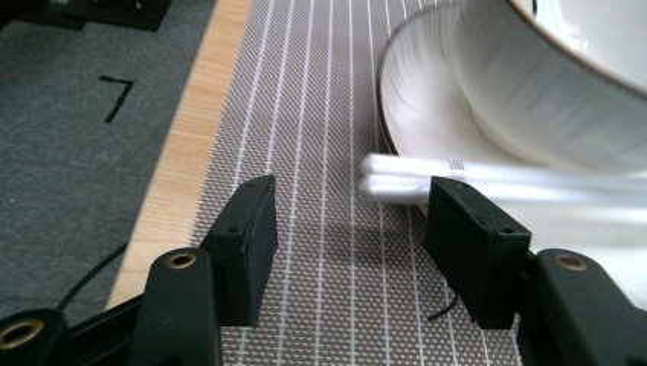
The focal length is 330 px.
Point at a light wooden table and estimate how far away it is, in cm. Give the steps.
Pixel: (183, 145)
Edge pixels: (163, 148), (207, 164)
Size in the image = √((207 − 163)² + (164 − 148)²) = 47 px
Real size ≈ 2.1 cm
Distance from the camera = focal length × real size ÷ size in the image = 330 × 2.1 ÷ 47 = 14.7 cm
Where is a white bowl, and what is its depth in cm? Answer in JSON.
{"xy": [551, 78], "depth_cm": 10.2}
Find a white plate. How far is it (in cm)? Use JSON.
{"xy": [415, 99], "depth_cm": 16.9}
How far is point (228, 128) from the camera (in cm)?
15.6
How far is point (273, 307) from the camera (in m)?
0.119
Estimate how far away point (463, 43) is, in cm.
13.4
